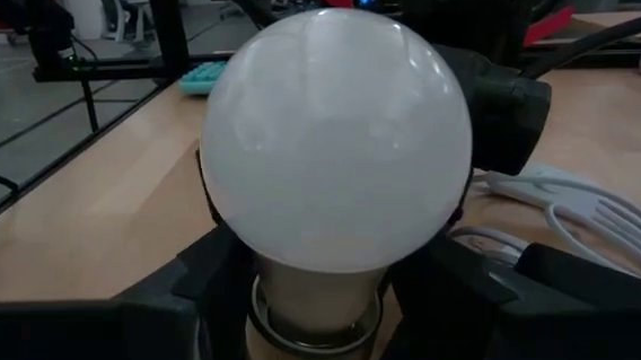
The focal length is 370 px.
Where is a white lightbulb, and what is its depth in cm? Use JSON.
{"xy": [336, 142], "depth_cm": 6.3}
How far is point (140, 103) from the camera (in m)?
0.51
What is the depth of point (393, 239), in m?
0.07
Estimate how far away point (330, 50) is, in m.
0.07
